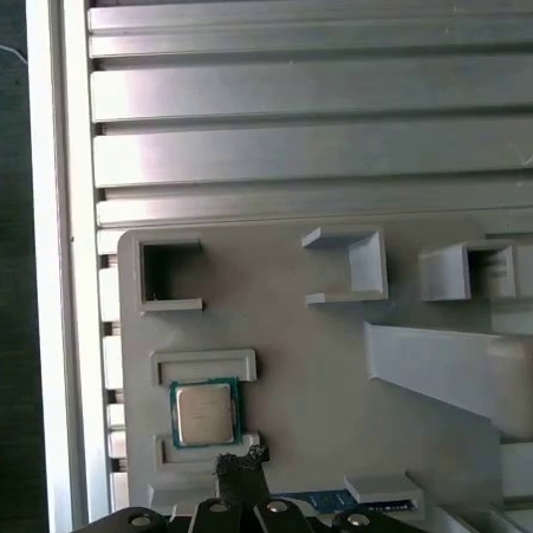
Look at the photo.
In the camera's view, should the gripper head left or right to get from the small square cpu at [205, 407] to the grey holder block at [475, 268]?
right
After rotating the image 360 degrees, does the grey holder block at [475, 268] appear to the left of the small square cpu at [205, 407]?
no
